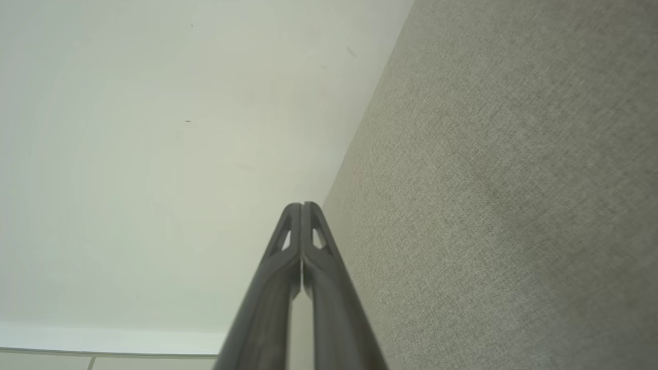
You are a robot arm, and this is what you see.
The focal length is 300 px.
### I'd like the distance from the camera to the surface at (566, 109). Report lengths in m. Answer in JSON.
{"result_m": 0.141}

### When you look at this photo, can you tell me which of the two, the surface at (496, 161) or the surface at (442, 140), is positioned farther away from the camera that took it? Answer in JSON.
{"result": "surface at (442, 140)"}

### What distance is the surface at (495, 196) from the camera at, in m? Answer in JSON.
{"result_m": 0.169}

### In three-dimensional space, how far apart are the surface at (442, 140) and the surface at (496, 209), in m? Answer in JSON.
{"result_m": 0.074}

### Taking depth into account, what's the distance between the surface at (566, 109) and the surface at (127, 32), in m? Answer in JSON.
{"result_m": 0.508}

